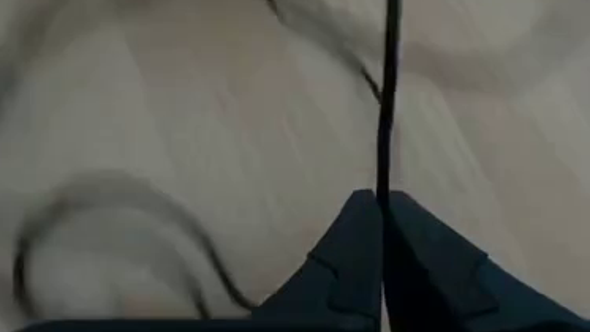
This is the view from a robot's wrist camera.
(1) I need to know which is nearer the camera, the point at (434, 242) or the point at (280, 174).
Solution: The point at (434, 242).
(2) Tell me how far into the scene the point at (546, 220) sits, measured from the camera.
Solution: 0.159 m.
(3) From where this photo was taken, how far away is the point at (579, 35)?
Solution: 0.172 m.
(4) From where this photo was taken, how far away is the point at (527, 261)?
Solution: 0.156 m.
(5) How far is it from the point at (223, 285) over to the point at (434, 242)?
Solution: 0.086 m.
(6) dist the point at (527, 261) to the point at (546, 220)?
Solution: 0.015 m.
